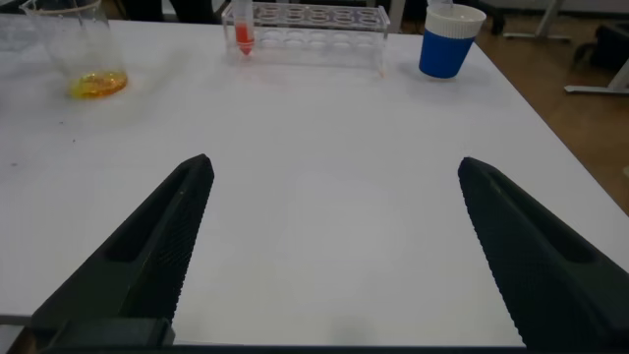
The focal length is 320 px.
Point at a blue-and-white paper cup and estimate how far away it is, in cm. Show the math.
Position in the image: (455, 21)
Edges: (424, 37), (470, 44)
Size in the image = √((470 - 424)² + (44 - 37)²) = 47 px
Real size ≈ 6.3 cm
Distance from the camera = focal length · real size / size in the image = 320 · 6.3 / 47 = 42.9 cm
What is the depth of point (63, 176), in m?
0.311
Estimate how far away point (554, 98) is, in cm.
193.2
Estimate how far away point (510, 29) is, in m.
2.838
